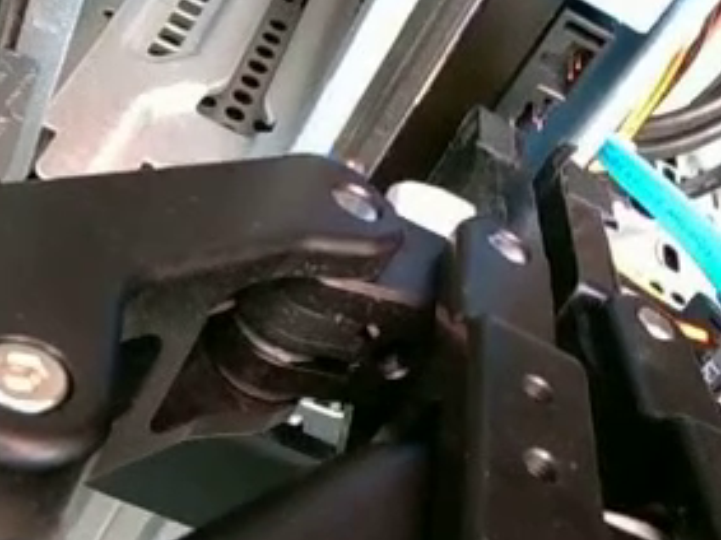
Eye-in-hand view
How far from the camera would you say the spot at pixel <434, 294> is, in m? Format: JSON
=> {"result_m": 0.113}
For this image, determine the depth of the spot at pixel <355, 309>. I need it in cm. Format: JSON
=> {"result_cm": 10.9}
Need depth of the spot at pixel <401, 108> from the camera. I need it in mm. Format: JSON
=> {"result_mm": 156}
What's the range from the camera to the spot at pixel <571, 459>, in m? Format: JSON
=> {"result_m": 0.086}
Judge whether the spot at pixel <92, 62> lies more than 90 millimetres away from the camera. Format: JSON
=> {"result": true}
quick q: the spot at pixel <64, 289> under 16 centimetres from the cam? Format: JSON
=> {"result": true}
